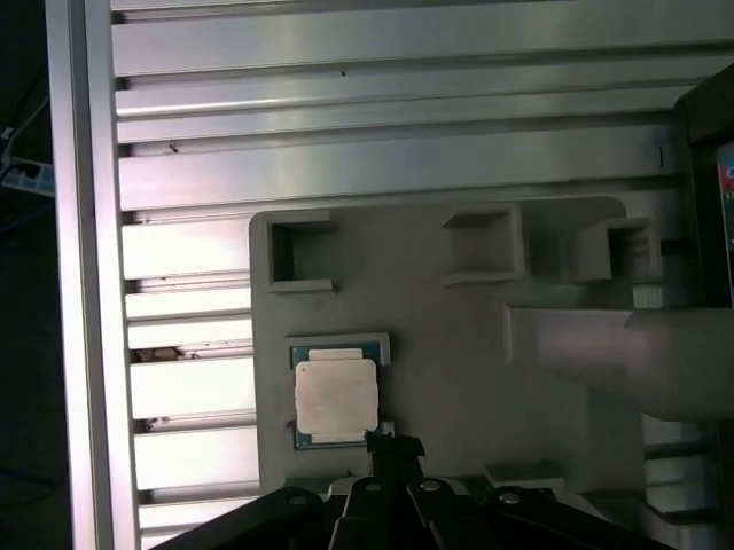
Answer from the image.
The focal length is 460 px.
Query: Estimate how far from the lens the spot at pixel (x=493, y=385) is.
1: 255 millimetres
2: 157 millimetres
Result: 1
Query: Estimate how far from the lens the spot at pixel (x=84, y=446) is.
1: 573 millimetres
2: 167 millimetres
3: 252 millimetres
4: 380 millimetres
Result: 3
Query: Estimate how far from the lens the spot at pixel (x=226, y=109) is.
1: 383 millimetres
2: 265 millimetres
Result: 2
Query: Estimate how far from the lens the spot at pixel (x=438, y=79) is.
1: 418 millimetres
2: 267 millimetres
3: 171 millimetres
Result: 2
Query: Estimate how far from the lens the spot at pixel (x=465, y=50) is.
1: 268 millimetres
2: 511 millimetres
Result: 1
